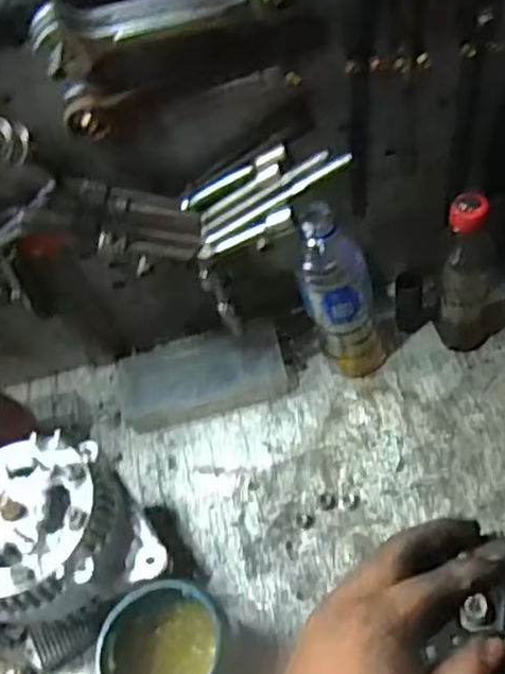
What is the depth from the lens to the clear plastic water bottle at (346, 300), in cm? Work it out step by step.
Opposite edges: (315, 202), (359, 377)
True size across the view ≈ 16.4 cm
Size in pixels = sqrt((359 - 315)^2 + (377 - 202)^2) = 180 px
Focal length ≈ 690 px
Depth = focal length * true size / size in pixels = 690 * 16.4 / 180 = 62.9 cm
